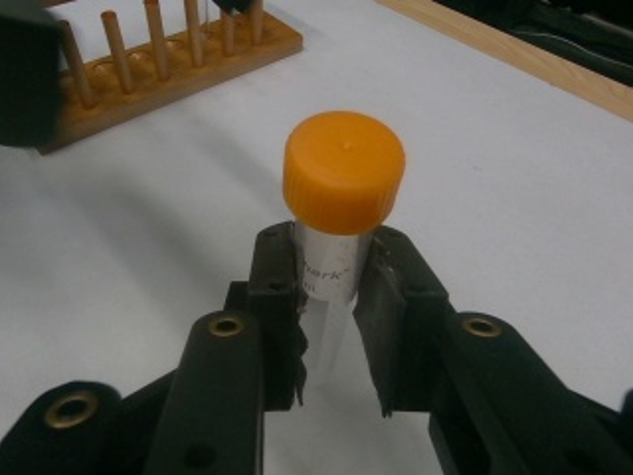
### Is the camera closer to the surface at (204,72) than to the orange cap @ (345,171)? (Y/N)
N

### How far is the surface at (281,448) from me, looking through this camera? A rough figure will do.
188 mm

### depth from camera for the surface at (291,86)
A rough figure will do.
359 mm

